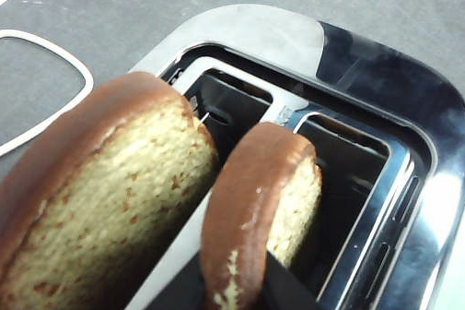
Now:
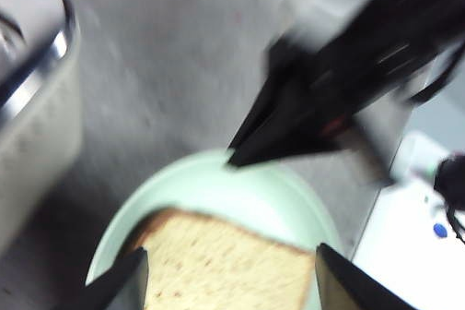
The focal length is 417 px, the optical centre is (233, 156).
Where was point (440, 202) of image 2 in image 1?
out of view
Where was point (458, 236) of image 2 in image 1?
out of view
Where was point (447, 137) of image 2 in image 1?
out of view
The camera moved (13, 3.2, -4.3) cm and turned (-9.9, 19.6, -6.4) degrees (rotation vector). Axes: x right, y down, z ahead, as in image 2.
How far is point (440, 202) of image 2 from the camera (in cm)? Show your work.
In image 1: out of view, so can't triangulate
Depth by eye ≈ 51.1 cm
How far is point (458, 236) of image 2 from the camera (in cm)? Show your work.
In image 1: out of view, so can't triangulate
Depth by eye ≈ 49.4 cm
